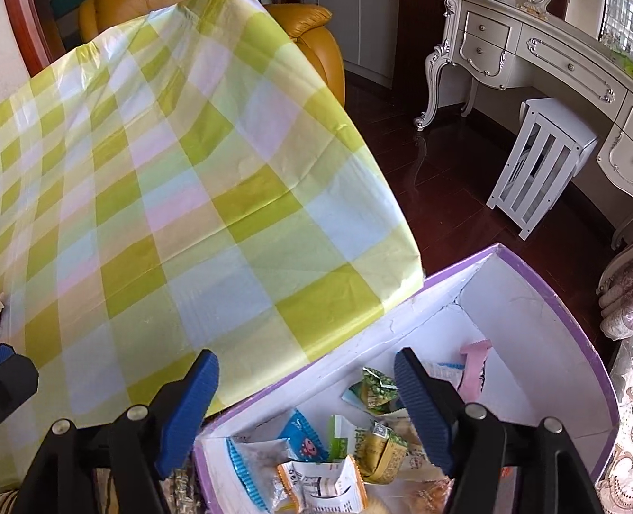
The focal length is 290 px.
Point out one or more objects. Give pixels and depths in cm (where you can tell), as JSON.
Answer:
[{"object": "pink packet", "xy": [474, 366], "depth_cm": 25.6}, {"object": "white dressing table", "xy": [568, 72]}, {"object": "yellow armchair", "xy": [308, 20]}, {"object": "white slatted stool", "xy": [540, 166], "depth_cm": 75.6}]

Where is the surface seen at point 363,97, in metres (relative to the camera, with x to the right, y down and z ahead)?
(0.293, -0.992, 1.609)

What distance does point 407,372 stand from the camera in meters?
0.10

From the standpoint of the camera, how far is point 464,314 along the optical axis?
0.32m

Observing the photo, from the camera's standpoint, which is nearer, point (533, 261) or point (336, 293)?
point (336, 293)

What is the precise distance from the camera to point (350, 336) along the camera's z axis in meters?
0.18

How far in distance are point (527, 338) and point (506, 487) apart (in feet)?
0.57

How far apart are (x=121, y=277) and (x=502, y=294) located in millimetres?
352

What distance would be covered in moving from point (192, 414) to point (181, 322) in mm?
105

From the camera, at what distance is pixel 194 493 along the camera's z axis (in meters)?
0.13

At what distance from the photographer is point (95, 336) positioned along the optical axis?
166 mm

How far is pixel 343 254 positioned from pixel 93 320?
0.20 m

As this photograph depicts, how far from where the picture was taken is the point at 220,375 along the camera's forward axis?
154 mm

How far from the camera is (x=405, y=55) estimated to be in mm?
1241

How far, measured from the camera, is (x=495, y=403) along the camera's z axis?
253mm

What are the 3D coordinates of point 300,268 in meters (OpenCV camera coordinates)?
(-0.010, 0.007, 0.193)

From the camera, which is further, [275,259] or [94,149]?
[94,149]

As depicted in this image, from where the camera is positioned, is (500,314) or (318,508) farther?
(500,314)
